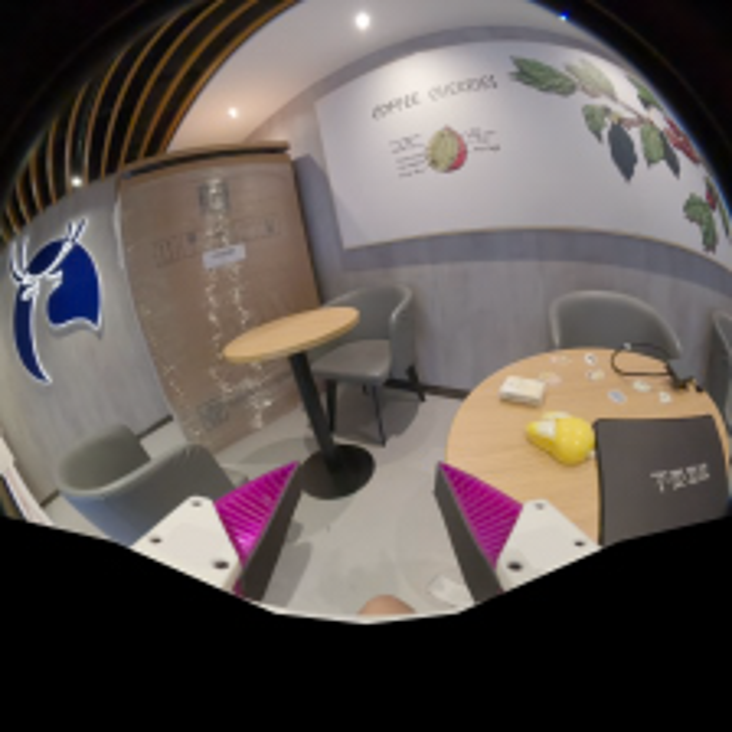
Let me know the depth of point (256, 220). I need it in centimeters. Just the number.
155.9
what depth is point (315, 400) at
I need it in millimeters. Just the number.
1227
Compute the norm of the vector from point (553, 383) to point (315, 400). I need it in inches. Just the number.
39.2
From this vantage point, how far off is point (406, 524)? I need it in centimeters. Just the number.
104.3
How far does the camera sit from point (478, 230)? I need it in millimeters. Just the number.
1230
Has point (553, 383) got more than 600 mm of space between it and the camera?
No
